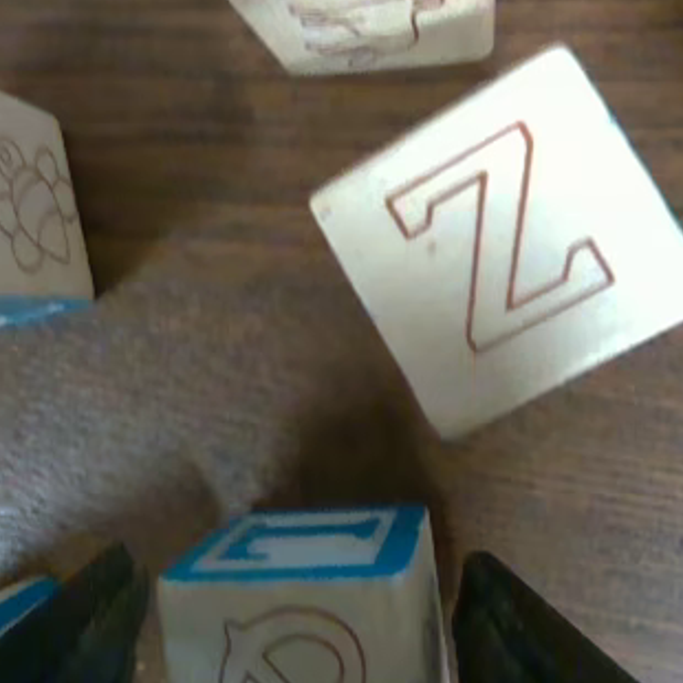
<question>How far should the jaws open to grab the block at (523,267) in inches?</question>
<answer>about 1.2 inches</answer>
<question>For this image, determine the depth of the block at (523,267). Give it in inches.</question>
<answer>about 2.8 inches</answer>
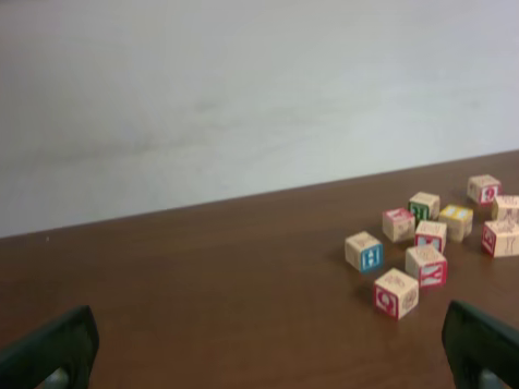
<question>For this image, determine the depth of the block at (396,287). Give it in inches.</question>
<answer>about 13.3 inches</answer>
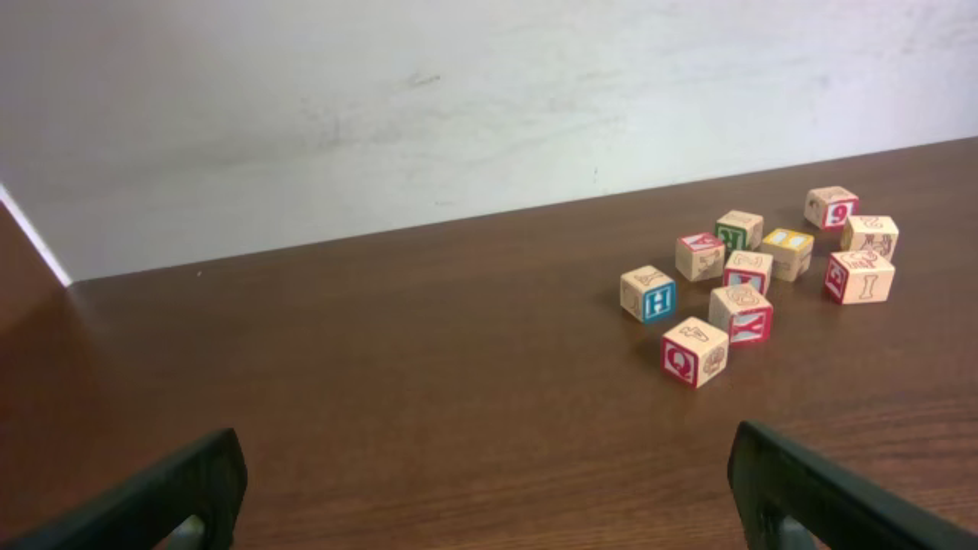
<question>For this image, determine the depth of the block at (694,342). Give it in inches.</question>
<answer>about 12.7 inches</answer>
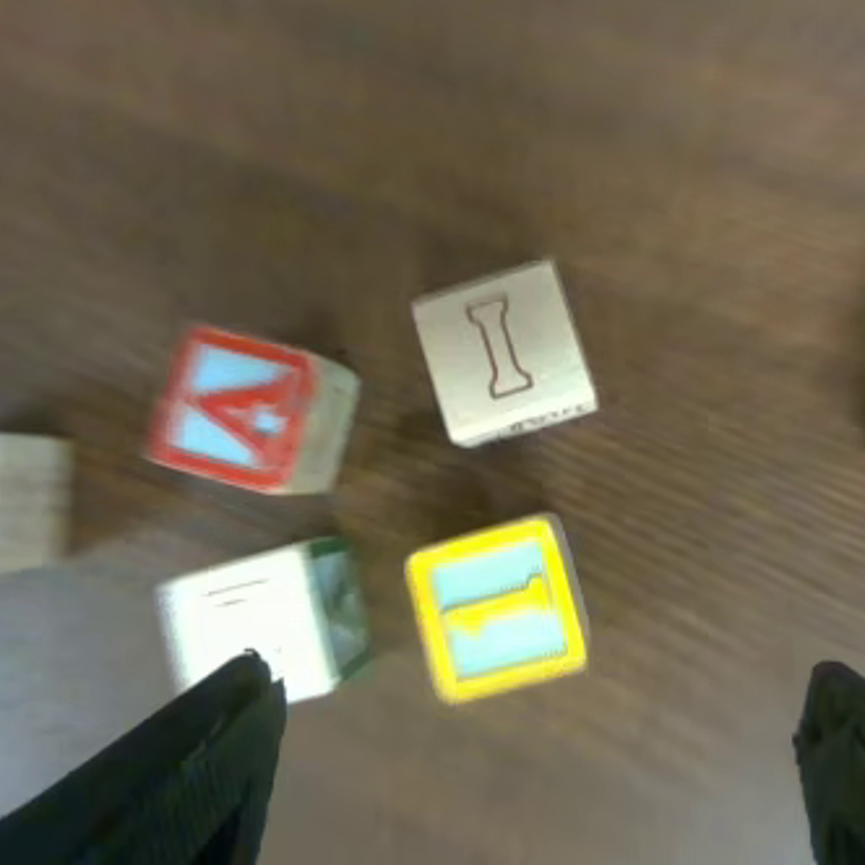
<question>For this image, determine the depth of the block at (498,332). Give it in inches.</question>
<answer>about 6.7 inches</answer>
